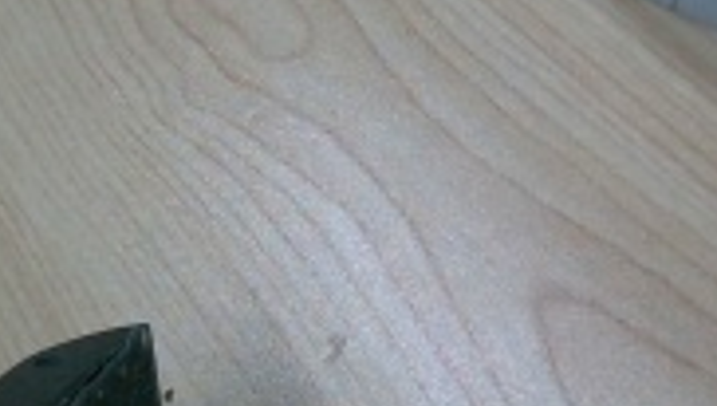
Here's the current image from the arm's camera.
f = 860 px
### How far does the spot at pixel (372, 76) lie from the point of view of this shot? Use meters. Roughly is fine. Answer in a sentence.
The spot at pixel (372, 76) sits 0.13 m from the camera.

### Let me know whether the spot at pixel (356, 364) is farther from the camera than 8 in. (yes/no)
No

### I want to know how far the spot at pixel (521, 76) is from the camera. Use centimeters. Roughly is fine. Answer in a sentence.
Measured from the camera, the spot at pixel (521, 76) is 13 cm away.

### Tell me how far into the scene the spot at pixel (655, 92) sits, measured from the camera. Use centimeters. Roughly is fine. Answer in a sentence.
The z-distance from the camera to the spot at pixel (655, 92) is 12 cm.

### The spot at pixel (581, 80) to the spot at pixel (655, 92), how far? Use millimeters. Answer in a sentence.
The spot at pixel (655, 92) lies at a distance from the spot at pixel (581, 80) of about 11 mm.

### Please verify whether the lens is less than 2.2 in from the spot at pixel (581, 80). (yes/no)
No

